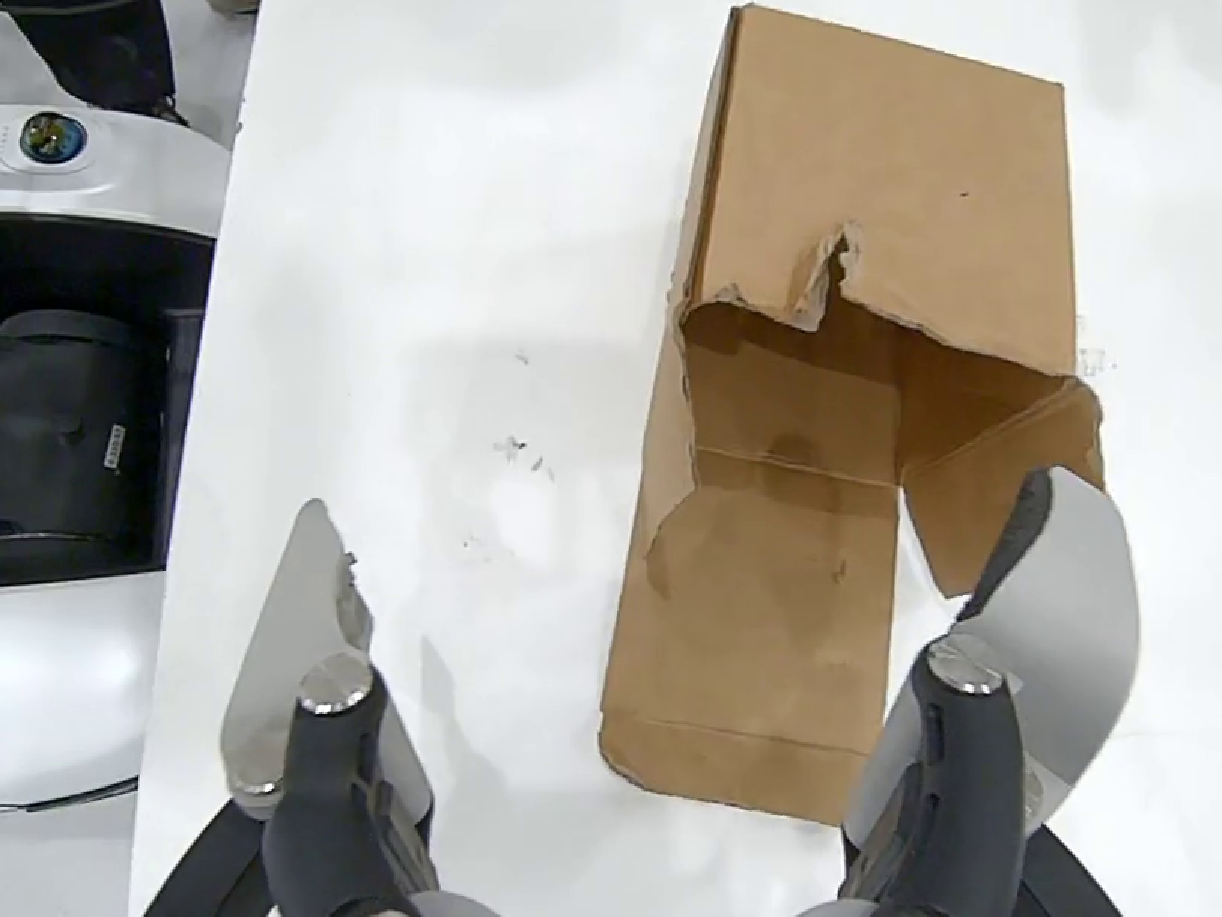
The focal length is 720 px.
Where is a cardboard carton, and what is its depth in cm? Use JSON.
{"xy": [766, 616], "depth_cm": 20.6}
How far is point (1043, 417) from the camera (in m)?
0.15
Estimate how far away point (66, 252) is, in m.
0.56
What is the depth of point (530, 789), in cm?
18.9
